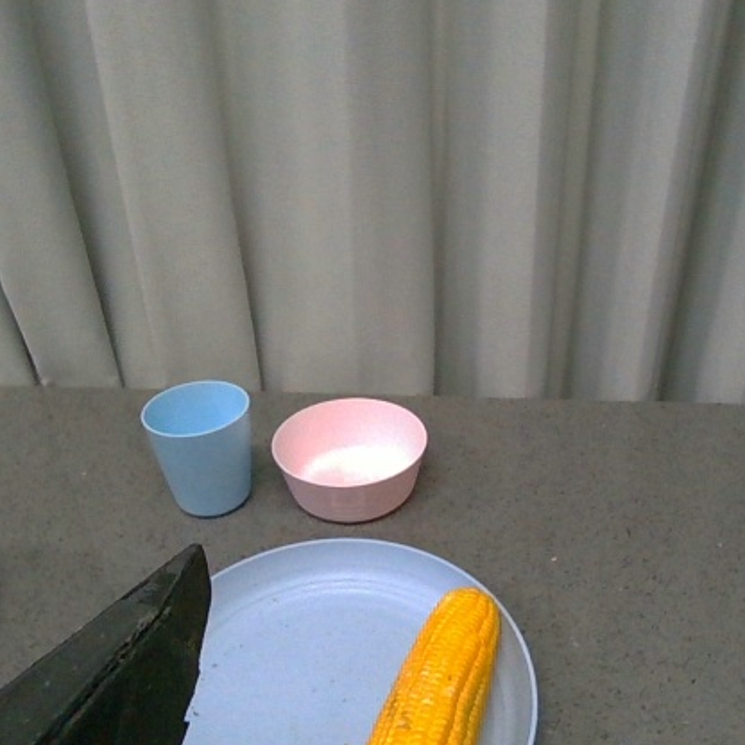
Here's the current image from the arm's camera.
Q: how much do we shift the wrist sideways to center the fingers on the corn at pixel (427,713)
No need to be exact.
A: 1 cm to the left
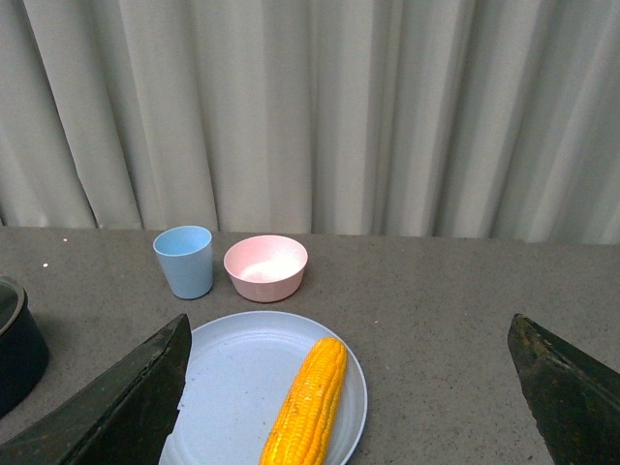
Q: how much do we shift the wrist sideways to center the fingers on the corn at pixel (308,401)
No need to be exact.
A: 1 cm to the left
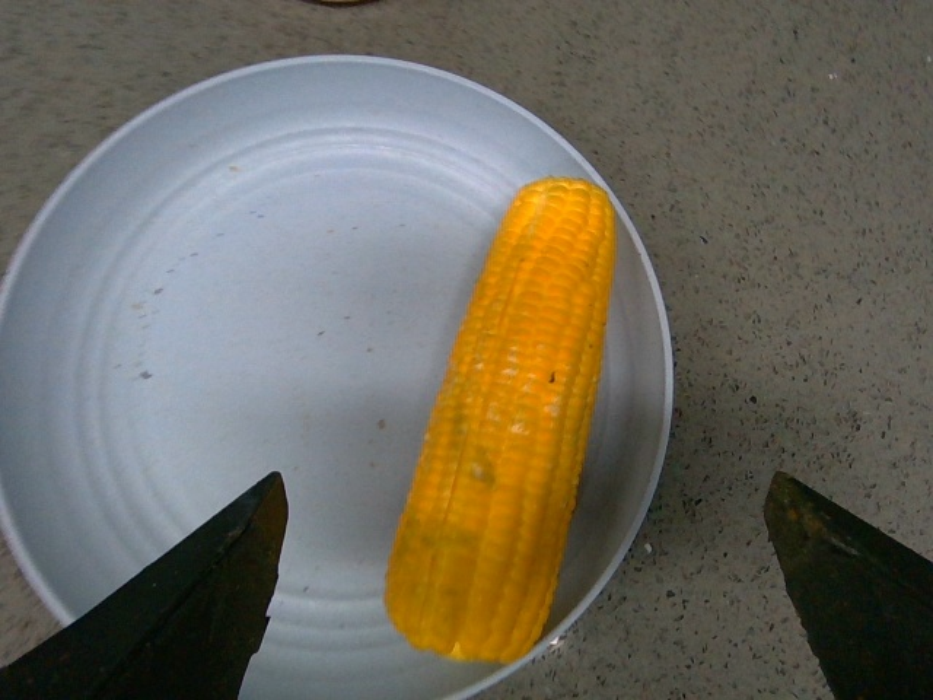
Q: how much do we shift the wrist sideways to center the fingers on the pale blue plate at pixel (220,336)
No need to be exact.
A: 10 cm to the left
